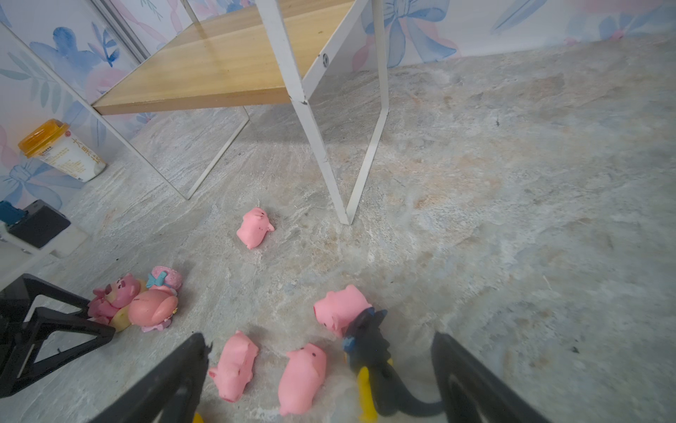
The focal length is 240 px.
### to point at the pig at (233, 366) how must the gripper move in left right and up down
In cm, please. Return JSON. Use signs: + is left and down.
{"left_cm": 7.6, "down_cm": 10.9}

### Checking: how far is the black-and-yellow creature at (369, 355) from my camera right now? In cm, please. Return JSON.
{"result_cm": 16.5}

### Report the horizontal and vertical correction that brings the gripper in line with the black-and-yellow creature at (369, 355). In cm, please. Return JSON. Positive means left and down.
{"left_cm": -3.1, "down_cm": 6.9}

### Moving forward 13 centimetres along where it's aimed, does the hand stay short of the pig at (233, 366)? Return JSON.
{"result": false}

